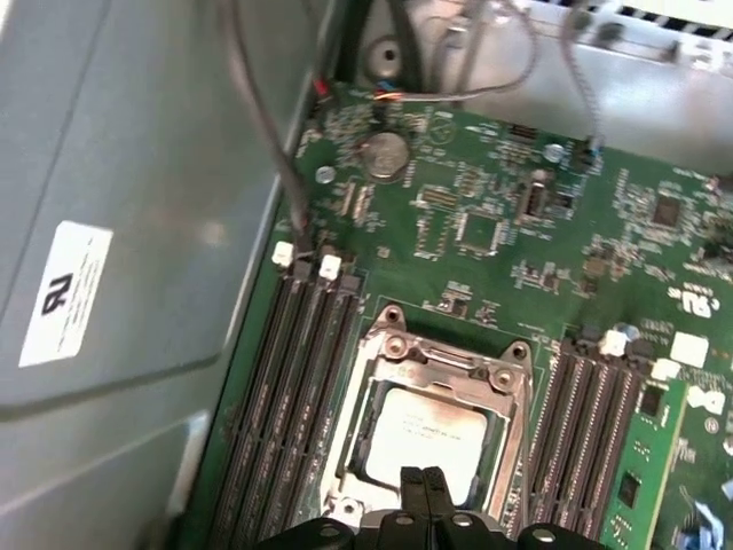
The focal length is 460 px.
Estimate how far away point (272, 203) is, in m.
0.20
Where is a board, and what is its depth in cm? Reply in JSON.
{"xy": [441, 241], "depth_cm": 19.9}
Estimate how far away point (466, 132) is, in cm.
20.2
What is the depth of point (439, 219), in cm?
20.0
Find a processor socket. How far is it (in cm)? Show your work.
Location: (428, 403)
Edge pixels: (343, 407), (519, 456)
Size in the image = √((519 − 343)² + (456 − 407)²) = 183 px
True size ≈ 7.6 cm
Depth = focal length × true size / size in the image = 460 × 7.6 / 183 = 19.1 cm
